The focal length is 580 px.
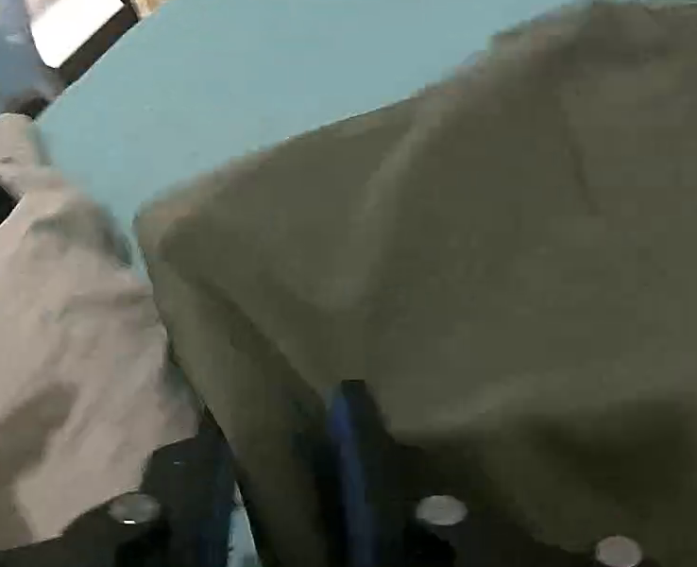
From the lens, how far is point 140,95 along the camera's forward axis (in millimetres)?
366

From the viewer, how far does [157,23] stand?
0.428m

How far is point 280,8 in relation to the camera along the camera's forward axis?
1.186 feet

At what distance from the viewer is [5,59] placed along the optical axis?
0.639m

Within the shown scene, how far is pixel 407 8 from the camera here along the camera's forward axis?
0.310 meters

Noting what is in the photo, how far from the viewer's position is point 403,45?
11.38 inches

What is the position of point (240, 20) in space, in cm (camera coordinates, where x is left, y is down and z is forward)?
(7.3, -18.4, 37.4)

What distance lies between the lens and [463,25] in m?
0.283

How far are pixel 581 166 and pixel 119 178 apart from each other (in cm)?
25.7

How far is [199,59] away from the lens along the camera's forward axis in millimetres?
365

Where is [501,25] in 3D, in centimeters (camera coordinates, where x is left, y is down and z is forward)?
(-8.1, -13.0, 27.2)

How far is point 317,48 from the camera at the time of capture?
31.7cm

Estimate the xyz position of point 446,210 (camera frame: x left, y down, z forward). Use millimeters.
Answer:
(-26, -19, 151)
